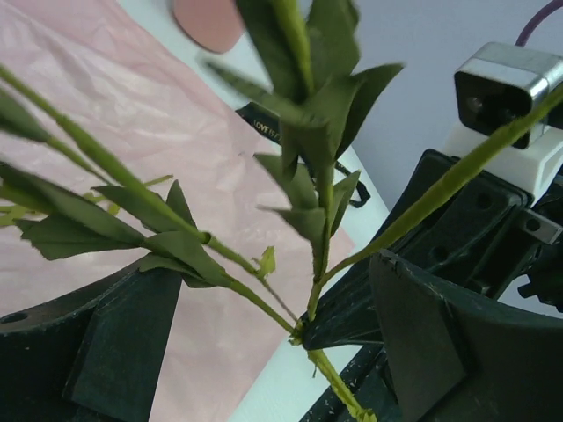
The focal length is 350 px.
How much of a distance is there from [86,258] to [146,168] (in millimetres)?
128

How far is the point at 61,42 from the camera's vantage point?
35.6 cm

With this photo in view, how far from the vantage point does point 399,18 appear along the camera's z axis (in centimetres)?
77.6

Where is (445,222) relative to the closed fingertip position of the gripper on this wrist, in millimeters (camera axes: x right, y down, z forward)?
(85, -13, 24)

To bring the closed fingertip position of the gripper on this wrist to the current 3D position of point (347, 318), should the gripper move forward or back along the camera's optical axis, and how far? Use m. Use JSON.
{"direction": "forward", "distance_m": 0.023}

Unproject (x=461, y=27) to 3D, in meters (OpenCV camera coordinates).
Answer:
(0.373, -0.386, 0.711)

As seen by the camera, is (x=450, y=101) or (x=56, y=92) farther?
(x=450, y=101)

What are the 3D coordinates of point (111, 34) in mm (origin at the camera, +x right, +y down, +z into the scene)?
(-215, -224, 430)

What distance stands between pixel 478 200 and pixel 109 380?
169 mm

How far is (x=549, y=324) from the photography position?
6.2 centimetres

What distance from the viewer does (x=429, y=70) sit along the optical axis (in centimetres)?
76.0

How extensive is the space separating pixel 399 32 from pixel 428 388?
2.819 feet

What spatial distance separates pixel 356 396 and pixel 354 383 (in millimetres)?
18

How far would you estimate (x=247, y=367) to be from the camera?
0.359 m

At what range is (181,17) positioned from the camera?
1.833ft

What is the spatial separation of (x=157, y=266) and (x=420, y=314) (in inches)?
3.37

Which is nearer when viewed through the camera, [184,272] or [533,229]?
[184,272]

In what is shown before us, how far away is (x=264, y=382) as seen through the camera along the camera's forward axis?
1.218ft

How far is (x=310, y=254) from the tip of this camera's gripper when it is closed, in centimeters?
33.0

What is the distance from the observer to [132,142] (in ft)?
1.290

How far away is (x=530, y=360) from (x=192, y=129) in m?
0.458

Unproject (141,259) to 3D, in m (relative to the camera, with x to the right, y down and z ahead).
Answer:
(-0.050, 0.017, 0.122)

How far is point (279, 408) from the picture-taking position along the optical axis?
36.9 centimetres

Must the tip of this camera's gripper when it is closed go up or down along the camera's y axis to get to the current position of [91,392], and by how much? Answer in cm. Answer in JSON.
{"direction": "down", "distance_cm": 2.3}

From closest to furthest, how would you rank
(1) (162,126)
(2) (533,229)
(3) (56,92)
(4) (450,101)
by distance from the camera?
1. (2) (533,229)
2. (3) (56,92)
3. (1) (162,126)
4. (4) (450,101)

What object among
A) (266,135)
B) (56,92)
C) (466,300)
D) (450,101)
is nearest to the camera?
(466,300)

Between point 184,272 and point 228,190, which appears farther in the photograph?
point 228,190
